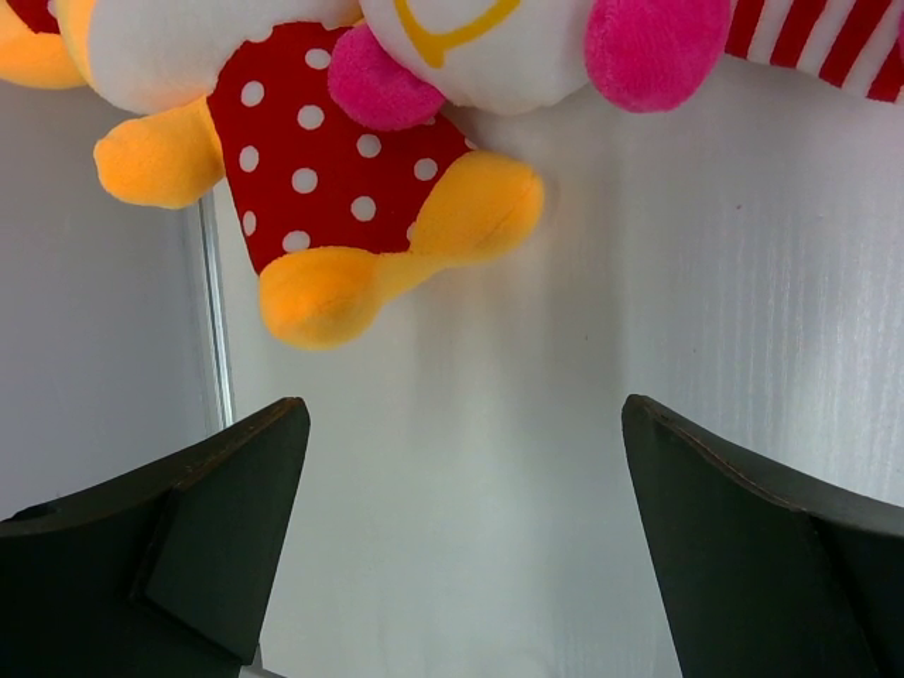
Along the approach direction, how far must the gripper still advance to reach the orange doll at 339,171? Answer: The orange doll at 339,171 is 0.069 meters ahead.
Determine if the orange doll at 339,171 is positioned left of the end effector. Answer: Yes.
